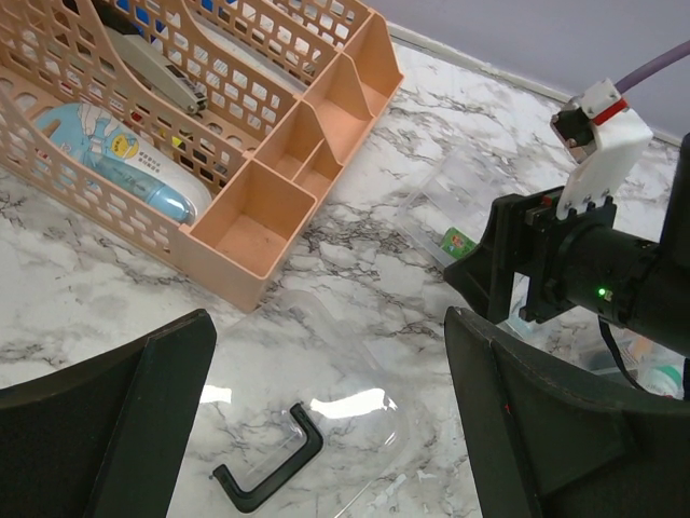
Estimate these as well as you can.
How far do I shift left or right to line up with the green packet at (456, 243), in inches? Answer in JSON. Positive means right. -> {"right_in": 4.8}
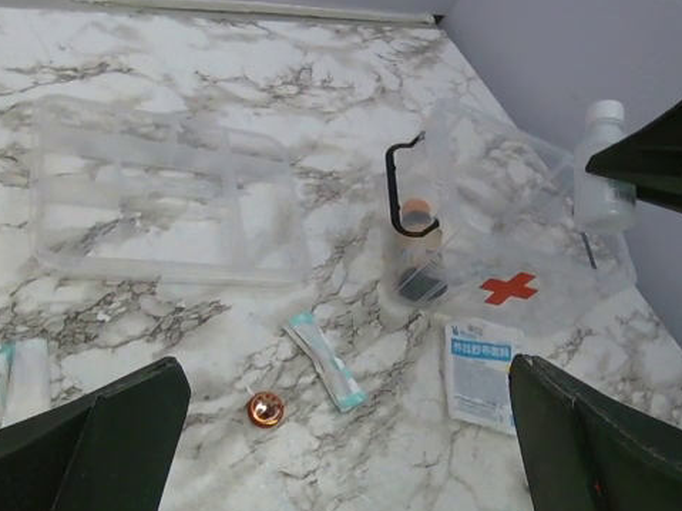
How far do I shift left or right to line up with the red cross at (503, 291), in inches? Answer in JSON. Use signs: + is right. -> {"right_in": 5.0}
